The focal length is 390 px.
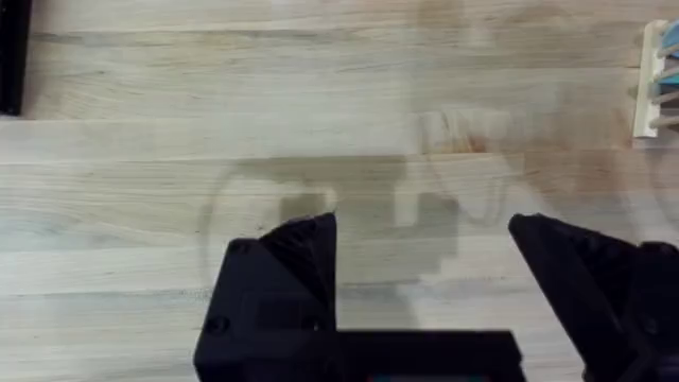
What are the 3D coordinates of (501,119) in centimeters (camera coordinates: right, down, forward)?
(18.1, -8.3, 42.3)

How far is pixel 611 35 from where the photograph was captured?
427mm

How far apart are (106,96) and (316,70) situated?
0.734ft

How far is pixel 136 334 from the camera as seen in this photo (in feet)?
1.35

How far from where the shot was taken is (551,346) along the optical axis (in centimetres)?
42.8

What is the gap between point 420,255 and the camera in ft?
1.38

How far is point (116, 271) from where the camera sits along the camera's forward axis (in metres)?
0.41

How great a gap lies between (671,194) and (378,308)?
0.35 m

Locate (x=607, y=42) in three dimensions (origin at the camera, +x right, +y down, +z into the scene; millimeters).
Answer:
(299, -168, 426)

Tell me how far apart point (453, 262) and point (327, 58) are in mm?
260

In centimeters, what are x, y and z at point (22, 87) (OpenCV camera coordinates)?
(-32.9, -11.3, 40.5)

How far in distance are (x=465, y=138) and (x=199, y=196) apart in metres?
0.29

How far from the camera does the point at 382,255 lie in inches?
16.54

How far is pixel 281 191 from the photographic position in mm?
416

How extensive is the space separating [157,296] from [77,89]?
0.23 m

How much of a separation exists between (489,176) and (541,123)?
0.08 meters

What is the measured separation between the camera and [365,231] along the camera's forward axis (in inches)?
16.50

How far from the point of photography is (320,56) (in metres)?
0.42
